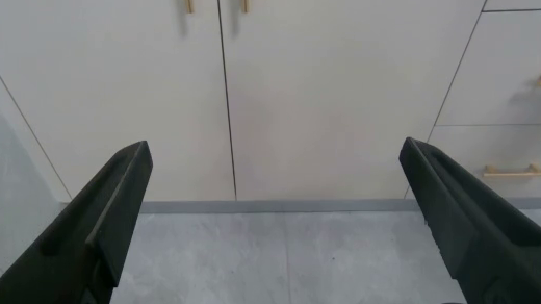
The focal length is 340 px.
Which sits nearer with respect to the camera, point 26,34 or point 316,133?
point 26,34

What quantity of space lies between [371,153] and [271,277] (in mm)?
385

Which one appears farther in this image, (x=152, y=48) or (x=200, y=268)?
(x=200, y=268)

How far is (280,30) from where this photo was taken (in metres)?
0.560

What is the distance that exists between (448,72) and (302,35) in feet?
0.935

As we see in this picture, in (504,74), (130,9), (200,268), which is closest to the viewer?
(130,9)

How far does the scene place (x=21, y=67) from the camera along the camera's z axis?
0.564 m

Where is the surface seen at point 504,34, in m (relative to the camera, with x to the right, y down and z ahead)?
(0.394, -0.198, 0.592)

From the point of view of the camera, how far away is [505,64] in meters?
0.631

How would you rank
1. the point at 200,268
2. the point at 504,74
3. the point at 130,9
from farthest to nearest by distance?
1. the point at 200,268
2. the point at 504,74
3. the point at 130,9

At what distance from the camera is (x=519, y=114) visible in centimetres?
71.4

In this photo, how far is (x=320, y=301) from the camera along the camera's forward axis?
0.783 m

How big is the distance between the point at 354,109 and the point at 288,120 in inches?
5.14

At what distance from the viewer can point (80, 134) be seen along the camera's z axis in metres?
0.673

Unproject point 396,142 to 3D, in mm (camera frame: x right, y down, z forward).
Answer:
(272, -21, 746)

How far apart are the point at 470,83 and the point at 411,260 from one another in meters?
0.453

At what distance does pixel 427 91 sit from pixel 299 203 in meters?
0.438

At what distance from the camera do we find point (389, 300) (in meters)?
0.788

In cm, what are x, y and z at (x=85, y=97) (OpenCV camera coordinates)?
(-34.7, -10.3, 61.5)

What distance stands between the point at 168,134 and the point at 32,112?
259mm

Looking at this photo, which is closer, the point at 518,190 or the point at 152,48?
the point at 152,48

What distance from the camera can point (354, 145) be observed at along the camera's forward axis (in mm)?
744

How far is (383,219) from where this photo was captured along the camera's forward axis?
0.946 metres
